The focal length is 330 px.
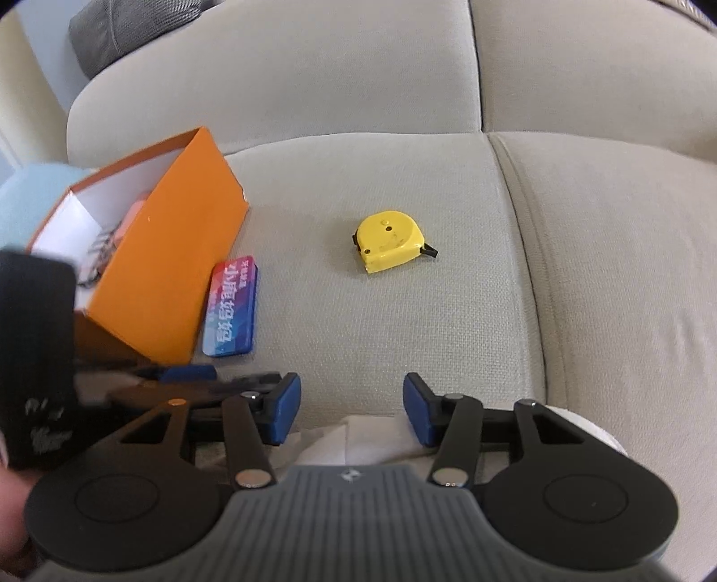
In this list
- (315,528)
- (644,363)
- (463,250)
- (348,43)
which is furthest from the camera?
(348,43)

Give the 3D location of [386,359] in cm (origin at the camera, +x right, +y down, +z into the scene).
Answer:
(1.9, 4.0, 22.3)

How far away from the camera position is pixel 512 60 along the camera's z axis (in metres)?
0.377

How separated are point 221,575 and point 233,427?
0.045m

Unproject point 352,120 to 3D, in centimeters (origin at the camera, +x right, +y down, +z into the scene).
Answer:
(-0.7, -27.7, 47.7)

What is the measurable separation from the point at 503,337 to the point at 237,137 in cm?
52.3

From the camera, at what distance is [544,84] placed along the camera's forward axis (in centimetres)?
38.4

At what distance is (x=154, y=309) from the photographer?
228 mm

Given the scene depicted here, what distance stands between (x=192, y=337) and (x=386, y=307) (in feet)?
0.548

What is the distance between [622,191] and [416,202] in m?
0.209

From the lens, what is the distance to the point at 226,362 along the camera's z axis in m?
0.250

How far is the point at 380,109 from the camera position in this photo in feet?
1.509

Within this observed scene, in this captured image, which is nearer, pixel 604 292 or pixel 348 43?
pixel 604 292

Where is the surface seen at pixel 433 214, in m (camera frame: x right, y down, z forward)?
(0.067, -0.074, 0.287)

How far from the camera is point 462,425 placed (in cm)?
7.7

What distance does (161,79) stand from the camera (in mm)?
439

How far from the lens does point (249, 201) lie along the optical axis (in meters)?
0.364

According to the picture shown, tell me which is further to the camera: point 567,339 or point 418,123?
point 418,123

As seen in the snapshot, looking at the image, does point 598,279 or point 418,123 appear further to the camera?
point 418,123

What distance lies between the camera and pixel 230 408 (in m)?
0.085

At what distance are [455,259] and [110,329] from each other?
26.0 cm

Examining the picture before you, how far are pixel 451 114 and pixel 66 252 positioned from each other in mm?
617

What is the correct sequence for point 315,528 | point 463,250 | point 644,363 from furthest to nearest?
point 463,250
point 644,363
point 315,528
